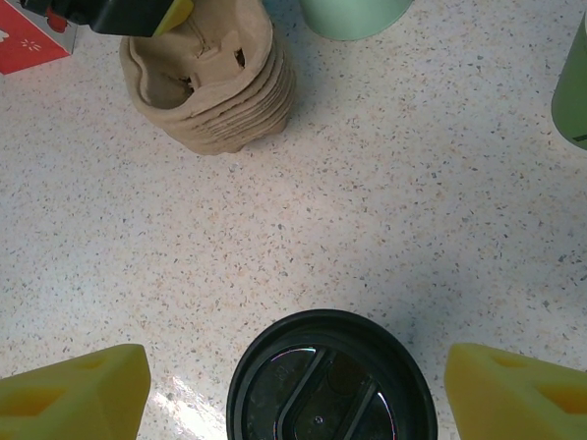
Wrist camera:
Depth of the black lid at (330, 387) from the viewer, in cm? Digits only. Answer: 15.3
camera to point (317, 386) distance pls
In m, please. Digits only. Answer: 0.155
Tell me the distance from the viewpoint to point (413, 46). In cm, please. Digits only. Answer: 32.4
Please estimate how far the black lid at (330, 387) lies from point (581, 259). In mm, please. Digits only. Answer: 196
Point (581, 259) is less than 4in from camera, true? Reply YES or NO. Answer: NO
